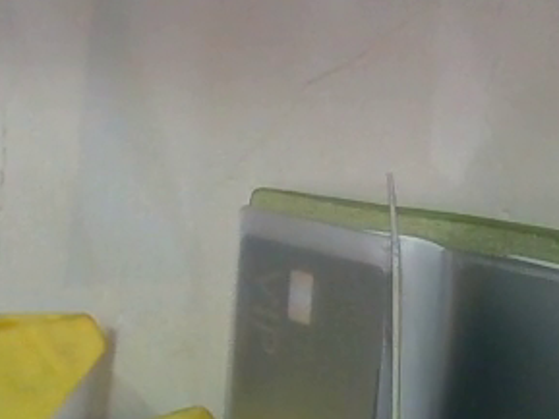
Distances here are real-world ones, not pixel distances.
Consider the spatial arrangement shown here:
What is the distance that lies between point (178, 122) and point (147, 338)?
71 millimetres

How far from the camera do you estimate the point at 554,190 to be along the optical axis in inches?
4.85

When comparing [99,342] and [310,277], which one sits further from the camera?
[99,342]

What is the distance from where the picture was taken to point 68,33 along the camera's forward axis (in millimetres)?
331

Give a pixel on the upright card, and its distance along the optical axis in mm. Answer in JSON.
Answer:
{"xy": [395, 304], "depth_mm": 138}

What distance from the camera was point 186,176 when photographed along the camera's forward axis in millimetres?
236

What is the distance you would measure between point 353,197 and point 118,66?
0.145m

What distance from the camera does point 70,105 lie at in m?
0.325

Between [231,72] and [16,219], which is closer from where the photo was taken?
[231,72]

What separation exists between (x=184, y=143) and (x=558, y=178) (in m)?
0.138

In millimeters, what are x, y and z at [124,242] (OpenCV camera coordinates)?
(-52, 11, 273)

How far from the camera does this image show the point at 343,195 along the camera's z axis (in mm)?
171

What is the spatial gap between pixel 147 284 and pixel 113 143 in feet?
0.195

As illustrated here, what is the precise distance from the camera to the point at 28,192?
367 millimetres

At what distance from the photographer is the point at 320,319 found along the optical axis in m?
0.164

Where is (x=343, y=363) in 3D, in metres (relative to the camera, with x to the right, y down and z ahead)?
(0.013, 0.032, 0.156)

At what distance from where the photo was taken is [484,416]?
0.125 meters
